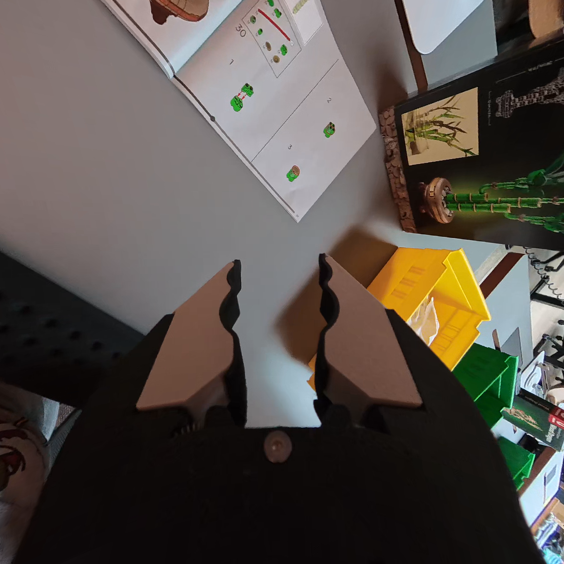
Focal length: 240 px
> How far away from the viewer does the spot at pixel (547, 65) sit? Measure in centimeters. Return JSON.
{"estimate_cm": 19.0}
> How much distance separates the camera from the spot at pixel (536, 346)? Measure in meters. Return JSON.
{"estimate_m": 3.203}
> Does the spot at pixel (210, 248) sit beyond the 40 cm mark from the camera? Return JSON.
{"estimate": false}
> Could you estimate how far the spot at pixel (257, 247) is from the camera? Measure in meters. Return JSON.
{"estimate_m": 0.310}
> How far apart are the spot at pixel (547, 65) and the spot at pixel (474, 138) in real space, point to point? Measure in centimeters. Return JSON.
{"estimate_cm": 6.8}
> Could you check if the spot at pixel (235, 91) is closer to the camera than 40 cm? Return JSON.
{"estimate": true}
